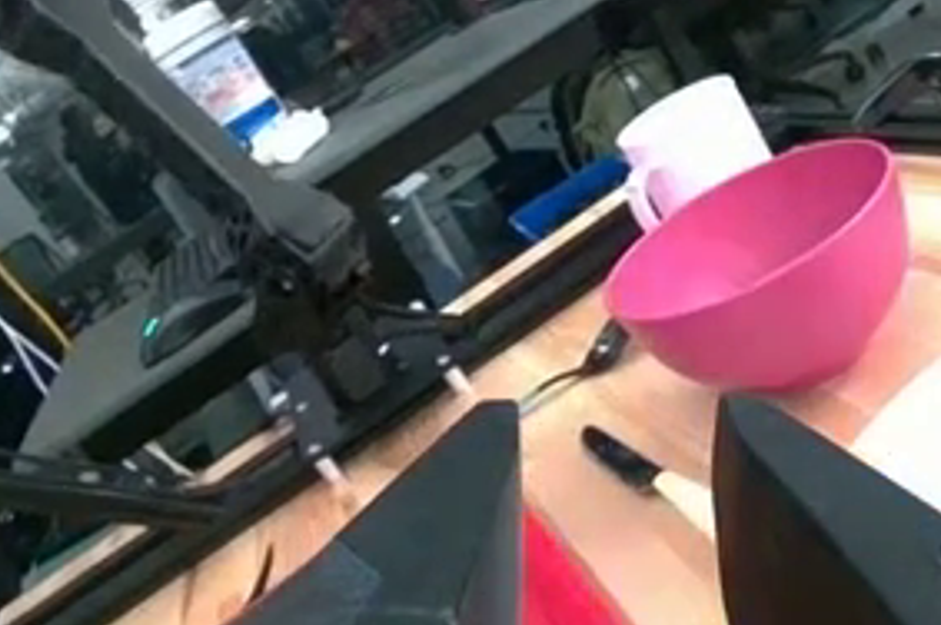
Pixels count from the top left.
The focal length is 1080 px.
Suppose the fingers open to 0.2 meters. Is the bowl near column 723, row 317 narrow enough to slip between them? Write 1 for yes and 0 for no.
1

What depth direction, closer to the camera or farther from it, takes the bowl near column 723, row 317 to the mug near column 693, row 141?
farther

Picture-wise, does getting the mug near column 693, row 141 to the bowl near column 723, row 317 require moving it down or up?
down

